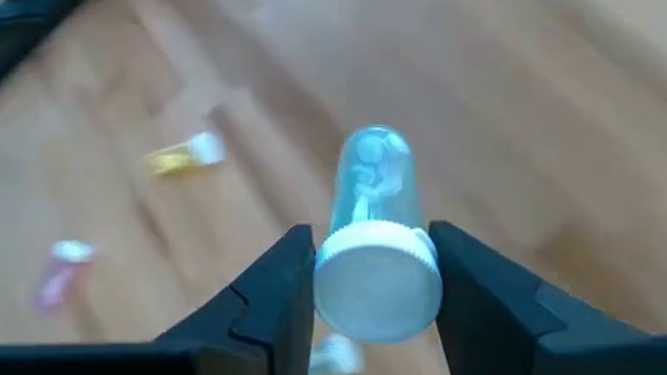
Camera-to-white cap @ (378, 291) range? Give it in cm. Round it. 9 cm
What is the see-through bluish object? a small pill bottle
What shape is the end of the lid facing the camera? round, like a disc
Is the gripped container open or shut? It is shut.
